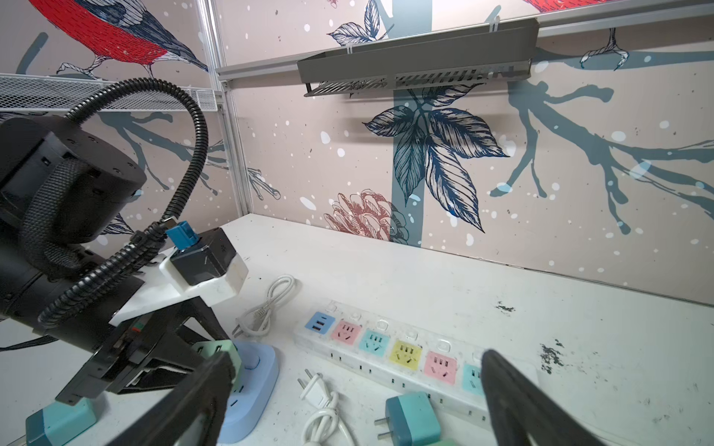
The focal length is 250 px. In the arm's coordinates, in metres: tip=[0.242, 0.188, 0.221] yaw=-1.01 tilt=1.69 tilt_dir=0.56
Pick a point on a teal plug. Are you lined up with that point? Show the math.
Teal plug: at (410, 419)
Where the gripper would land if it went straight down: below the picture
Error right in the picture ≈ 0.051 m
Error up in the picture ≈ 0.099 m
Picture right, in the arm's axes = (cos(yaw), sin(yaw)) = (cos(-1.01), sin(-1.01)) = (0.532, -0.847)
Picture up, in the arm's axes = (-sin(yaw), cos(yaw)) = (0.847, 0.532)
Move = error right * picture right + error up * picture up = 0.051 * (0.532, -0.847) + 0.099 * (0.847, 0.532) = (0.111, 0.009) m
Goal = tip + move = (0.242, 0.188) + (0.111, 0.009) = (0.353, 0.197) m
Length of the move = sqrt(0.111^2 + 0.009^2) = 0.111 m
Lined up (within 0.02 m)? 0.111 >= 0.02, so no
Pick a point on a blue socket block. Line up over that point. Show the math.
Blue socket block: at (321, 322)
Where the gripper would land if it went straight down: below the picture
Error right in the picture ≈ -0.052 m
Error up in the picture ≈ 0.223 m
Picture right, in the arm's axes = (cos(yaw), sin(yaw)) = (cos(-1.01), sin(-1.01)) = (0.532, -0.847)
Picture up, in the arm's axes = (-sin(yaw), cos(yaw)) = (0.847, 0.532)
Move = error right * picture right + error up * picture up = -0.052 * (0.532, -0.847) + 0.223 * (0.847, 0.532) = (0.161, 0.163) m
Goal = tip + move = (0.242, 0.188) + (0.161, 0.163) = (0.403, 0.351) m
Length of the move = sqrt(0.161^2 + 0.163^2) = 0.229 m
Lined up before the move (within 0.02 m)? 0.229 >= 0.02, so no
